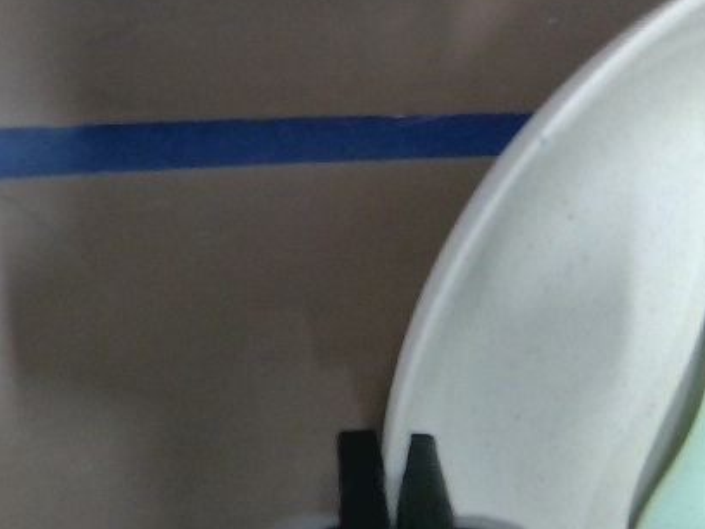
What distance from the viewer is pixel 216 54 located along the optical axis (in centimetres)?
17.2

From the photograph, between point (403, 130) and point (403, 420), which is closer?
point (403, 420)

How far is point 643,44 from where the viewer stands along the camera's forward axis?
163mm

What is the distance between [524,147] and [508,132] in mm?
39

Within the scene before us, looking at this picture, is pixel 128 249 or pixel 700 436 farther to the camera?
pixel 700 436

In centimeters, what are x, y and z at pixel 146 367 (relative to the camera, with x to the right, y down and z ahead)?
(-4.8, 2.4, 18.8)

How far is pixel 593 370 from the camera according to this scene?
0.625ft

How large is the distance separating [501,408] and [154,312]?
0.268ft

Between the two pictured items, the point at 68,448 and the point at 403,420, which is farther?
the point at 68,448

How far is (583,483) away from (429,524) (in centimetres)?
9.2

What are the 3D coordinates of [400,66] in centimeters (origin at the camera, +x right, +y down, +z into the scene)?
(1.1, -4.6, 18.8)

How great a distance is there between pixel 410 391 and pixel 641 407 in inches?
2.65

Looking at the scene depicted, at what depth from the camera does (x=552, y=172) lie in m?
0.169

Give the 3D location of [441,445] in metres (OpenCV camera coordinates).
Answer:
(0.019, 0.039, 0.179)

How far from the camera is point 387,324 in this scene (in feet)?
0.680

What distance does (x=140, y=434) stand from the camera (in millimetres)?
193

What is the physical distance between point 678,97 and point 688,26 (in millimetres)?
15

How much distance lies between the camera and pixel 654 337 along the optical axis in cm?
19.3

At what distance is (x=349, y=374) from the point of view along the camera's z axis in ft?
0.681

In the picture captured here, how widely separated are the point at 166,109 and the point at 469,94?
73 mm

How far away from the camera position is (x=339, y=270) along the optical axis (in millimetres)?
198
